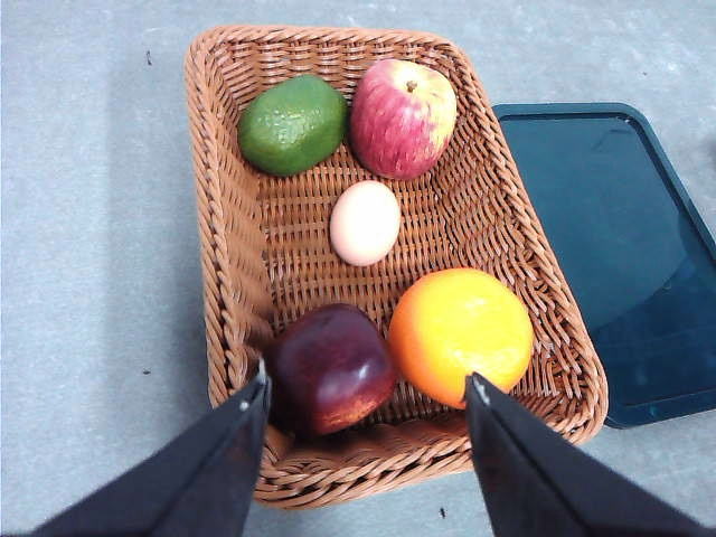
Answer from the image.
The surface at x=67, y=48 has a depth from the camera of 390 mm.
The surface at x=505, y=319 has a depth from the camera of 264 mm.
In this image, the depth of the surface at x=457, y=384 is roughly 256 mm.
